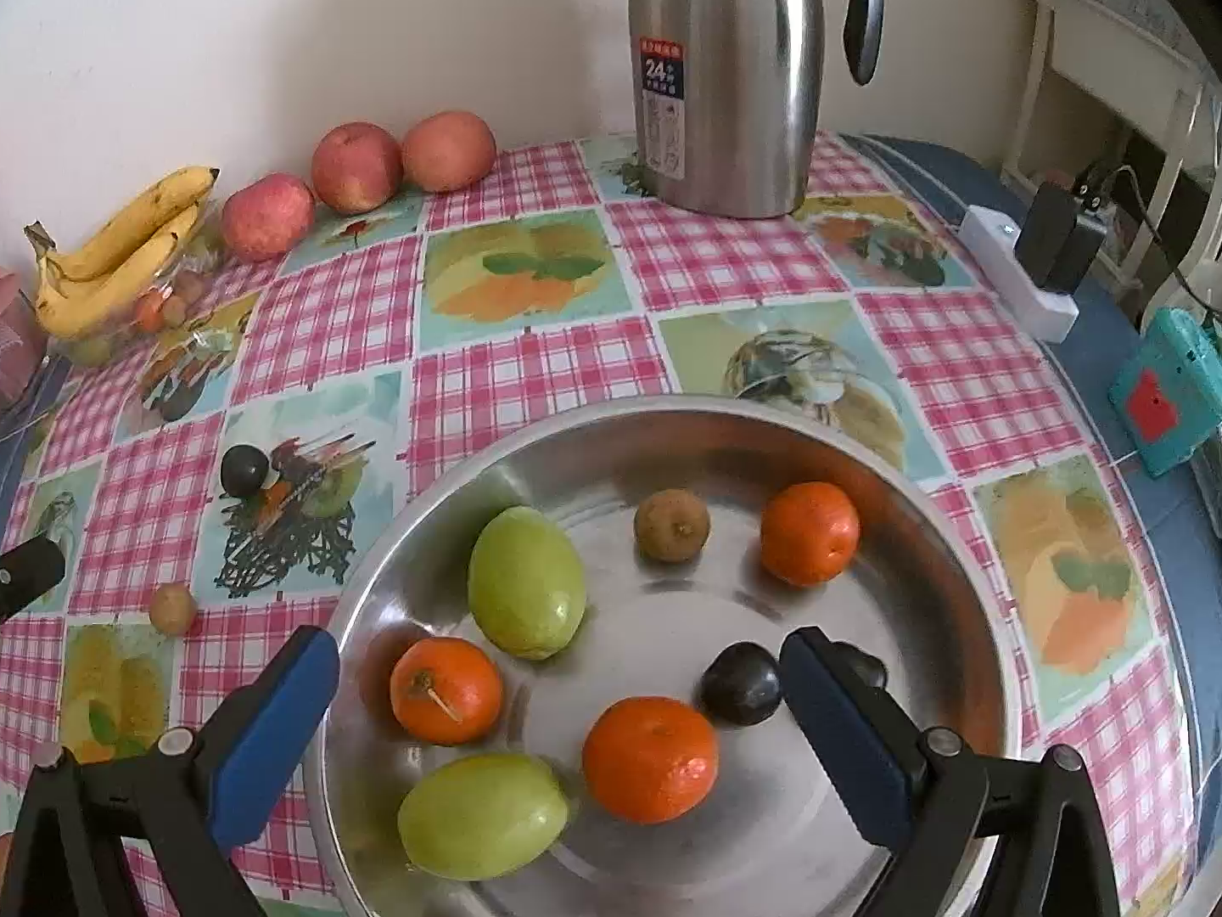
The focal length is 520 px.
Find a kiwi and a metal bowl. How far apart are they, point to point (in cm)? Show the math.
Kiwi: at (673, 520), depth ≈ 17.3 cm
Metal bowl: at (720, 903), depth ≈ 12.3 cm
Offset in the image plane ≈ 12.6 cm
Depth offset = 17.3 - 12.3 = 5.0 cm
Distance = sqrt(offset in the image plane^2 + depth offset^2) = sqrt(12.6^2 + 5.0^2) = 13.6 cm
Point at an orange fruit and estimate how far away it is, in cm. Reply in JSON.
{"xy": [649, 754], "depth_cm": 12.6}
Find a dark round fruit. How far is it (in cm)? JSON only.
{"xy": [738, 689], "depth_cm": 14.4}
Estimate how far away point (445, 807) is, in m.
0.124
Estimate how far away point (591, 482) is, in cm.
19.5
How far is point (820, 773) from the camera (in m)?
0.140
